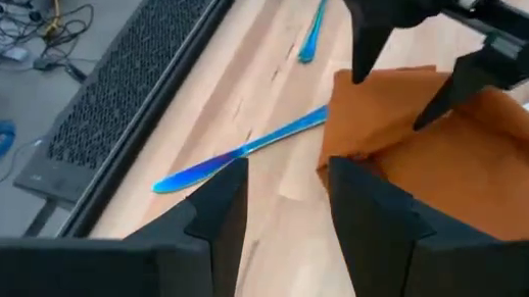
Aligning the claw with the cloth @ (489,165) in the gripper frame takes 6.6 in to the right and 2.7 in down.
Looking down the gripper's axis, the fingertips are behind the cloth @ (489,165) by 5.2 in.
